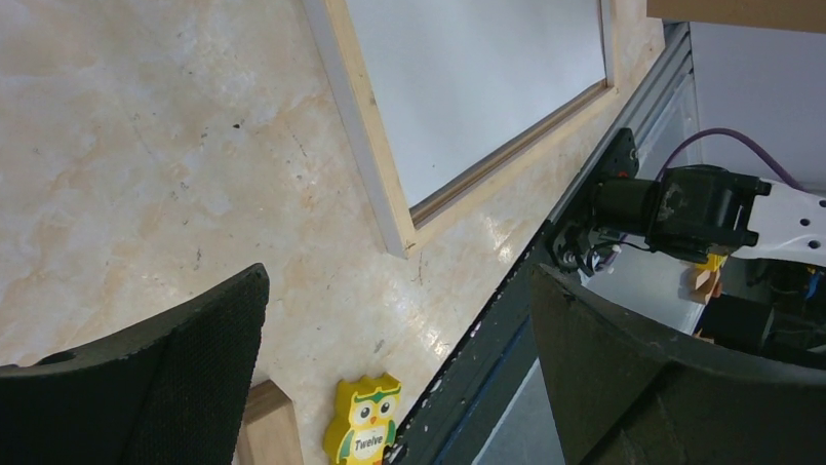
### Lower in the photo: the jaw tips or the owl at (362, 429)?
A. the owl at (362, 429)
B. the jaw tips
A

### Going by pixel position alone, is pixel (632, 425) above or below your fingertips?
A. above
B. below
B

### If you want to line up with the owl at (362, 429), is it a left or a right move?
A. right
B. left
B

